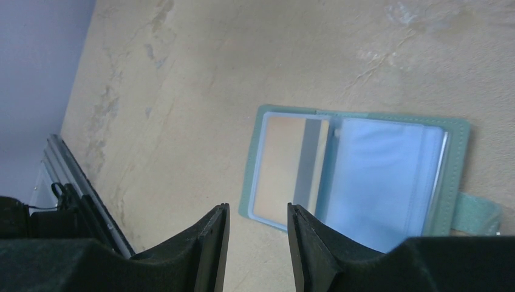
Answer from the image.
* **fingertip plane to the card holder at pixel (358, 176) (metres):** 0.04
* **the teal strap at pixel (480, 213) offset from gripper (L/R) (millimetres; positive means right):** 127
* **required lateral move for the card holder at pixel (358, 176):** right
